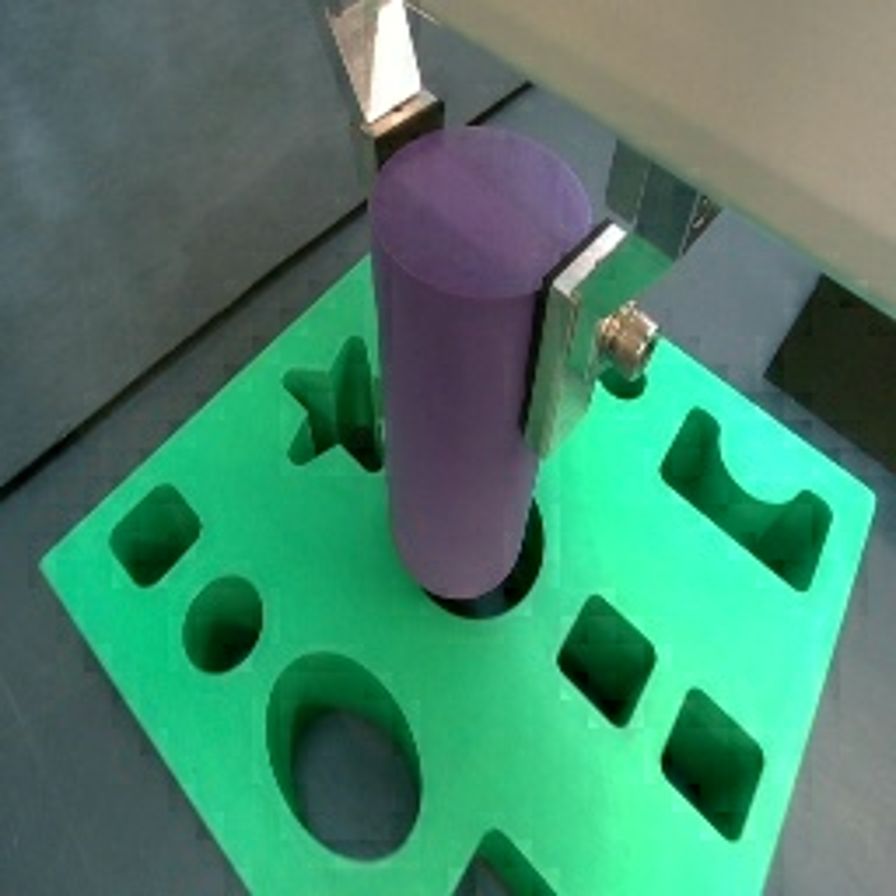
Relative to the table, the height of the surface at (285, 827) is 5 centimetres.
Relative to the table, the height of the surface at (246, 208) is 3 centimetres.
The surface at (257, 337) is 0 centimetres above the table.
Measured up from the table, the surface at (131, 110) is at 7 centimetres.
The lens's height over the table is 23 centimetres.
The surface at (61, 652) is 0 centimetres above the table.
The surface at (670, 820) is 5 centimetres above the table.
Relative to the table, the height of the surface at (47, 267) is 5 centimetres.
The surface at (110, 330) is 2 centimetres above the table.
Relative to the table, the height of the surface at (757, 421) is 5 centimetres.
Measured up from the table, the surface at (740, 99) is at 20 centimetres.
